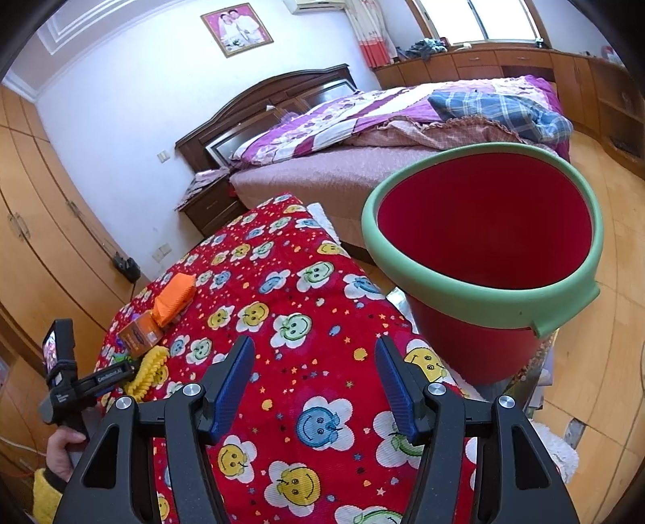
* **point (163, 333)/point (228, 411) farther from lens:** Point (163, 333).
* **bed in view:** 1.
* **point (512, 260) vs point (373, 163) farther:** Point (373, 163).
